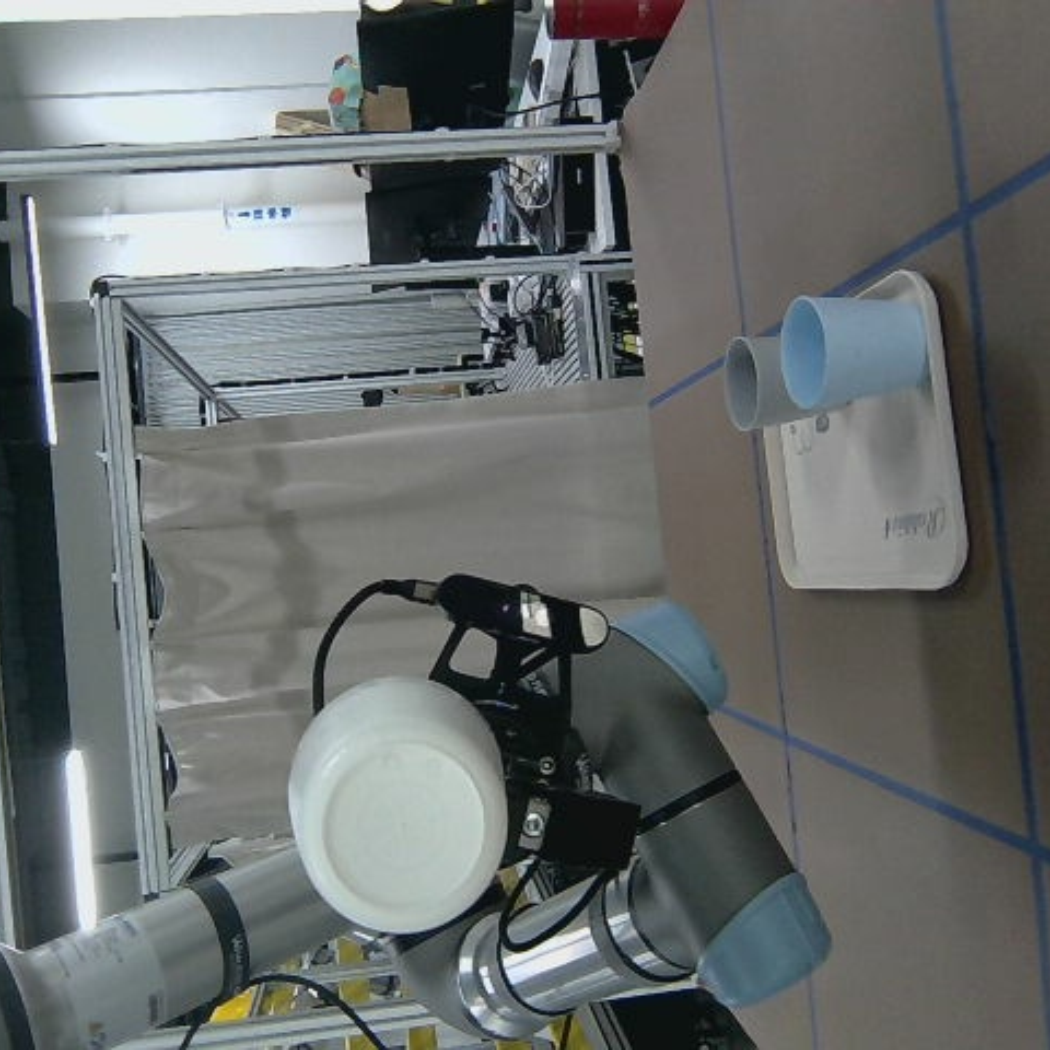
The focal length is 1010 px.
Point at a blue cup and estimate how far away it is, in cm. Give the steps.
Pixel: (849, 348)
Opposite edges: (782, 354), (926, 354)
Span in the image = 926 - 782 = 144 px
Actual span ≈ 9.6 cm
Distance = focal length · actual span / span in the image = 1010 · 9.6 / 144 = 67.3 cm
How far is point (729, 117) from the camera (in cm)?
101.6
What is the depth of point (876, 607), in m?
0.803
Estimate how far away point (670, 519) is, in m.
1.361
